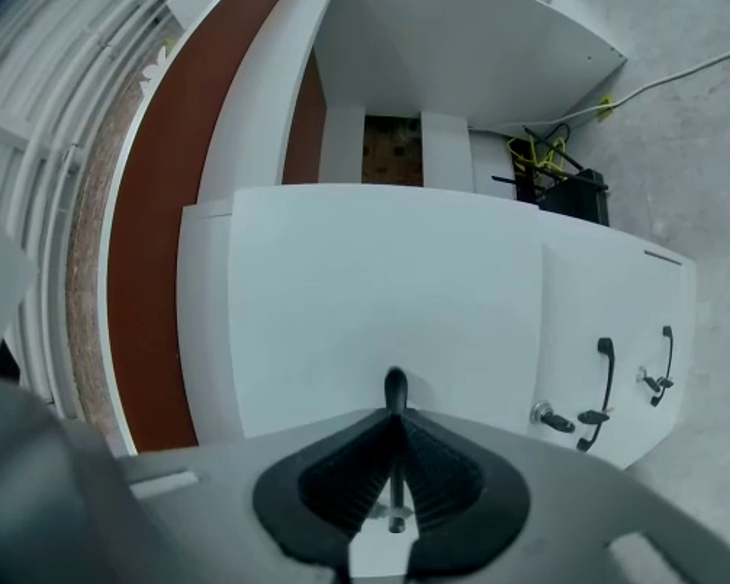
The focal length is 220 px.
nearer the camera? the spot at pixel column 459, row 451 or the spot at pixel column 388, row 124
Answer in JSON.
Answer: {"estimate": "spot at pixel column 459, row 451"}
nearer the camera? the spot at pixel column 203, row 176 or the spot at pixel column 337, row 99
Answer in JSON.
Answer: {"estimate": "spot at pixel column 203, row 176"}
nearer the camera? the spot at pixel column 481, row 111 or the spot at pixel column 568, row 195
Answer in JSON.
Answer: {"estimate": "spot at pixel column 568, row 195"}
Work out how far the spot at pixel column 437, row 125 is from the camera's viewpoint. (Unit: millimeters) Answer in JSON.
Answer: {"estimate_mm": 566}
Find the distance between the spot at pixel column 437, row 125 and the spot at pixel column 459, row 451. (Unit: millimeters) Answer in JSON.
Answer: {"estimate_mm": 784}
